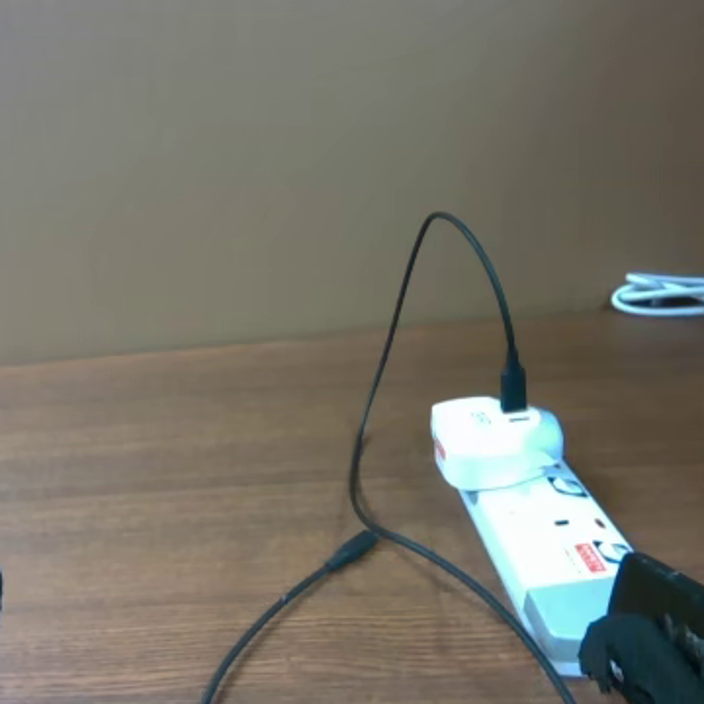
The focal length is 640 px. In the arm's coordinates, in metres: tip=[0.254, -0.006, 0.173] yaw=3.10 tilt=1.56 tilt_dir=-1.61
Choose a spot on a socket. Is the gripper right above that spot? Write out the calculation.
Socket: pixel (544, 528)
Going straight down, the gripper lands: below the image
Error right in the image ≈ 0.108 m
Error up in the image ≈ 0.187 m
Image right, in the arm's axes = (cos(yaw), sin(yaw)) = (cos(3.10), sin(3.10)) = (-0.999, 0.042)
Image up, in the arm's axes = (-sin(yaw), cos(yaw)) = (-0.042, -0.999)
Move = error right × image right + error up × image up = 0.108 × (-0.999, 0.042) + 0.187 × (-0.042, -0.999) = (-0.116, -0.182) m
Goal = tip + move = (0.254, -0.006) + (-0.116, -0.182) = (0.138, -0.188) m
Length of the move = √((-0.116)² + (-0.182)²) = 0.216 m
Lined up (within 0.02 m)? 0.216 ≥ 0.02, so no
